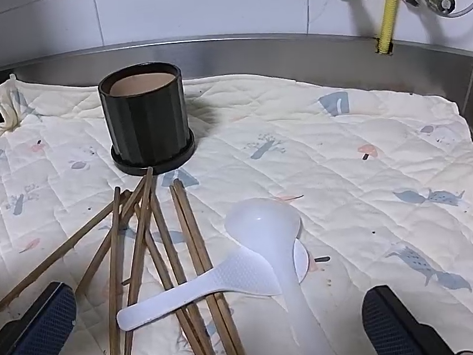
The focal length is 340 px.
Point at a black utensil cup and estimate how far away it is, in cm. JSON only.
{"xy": [142, 99], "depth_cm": 35.7}
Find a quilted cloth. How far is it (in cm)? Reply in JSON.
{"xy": [386, 179], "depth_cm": 37.4}
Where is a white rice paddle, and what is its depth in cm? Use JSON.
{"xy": [266, 227], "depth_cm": 33.6}
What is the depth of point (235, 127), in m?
0.486
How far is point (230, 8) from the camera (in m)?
0.462
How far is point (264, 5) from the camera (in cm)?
45.4
